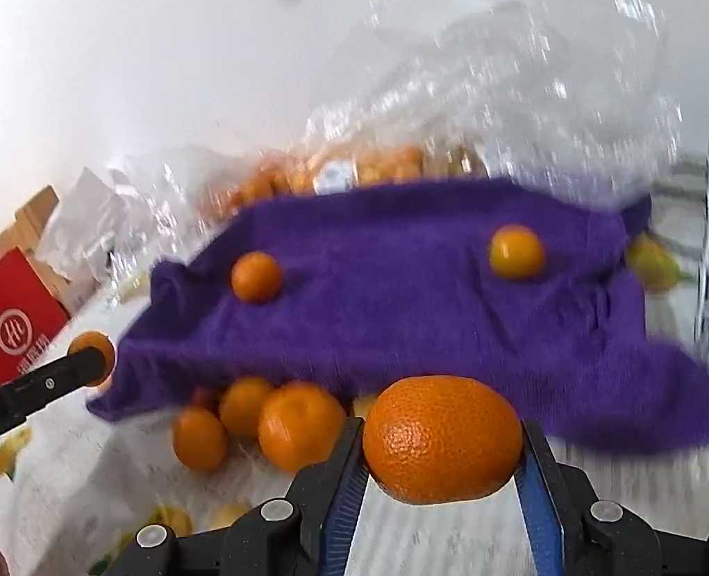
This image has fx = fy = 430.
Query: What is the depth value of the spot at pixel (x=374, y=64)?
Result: About 44.9 cm.
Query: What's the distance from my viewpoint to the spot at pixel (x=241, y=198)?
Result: Looks like 51.2 cm.
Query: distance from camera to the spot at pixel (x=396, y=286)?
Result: It's 28.7 cm away.
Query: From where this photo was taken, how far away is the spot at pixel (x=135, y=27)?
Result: I'd estimate 53.2 cm.
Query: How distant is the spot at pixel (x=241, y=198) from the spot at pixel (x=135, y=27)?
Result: 38.5 cm
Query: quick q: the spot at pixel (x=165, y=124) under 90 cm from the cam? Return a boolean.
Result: True
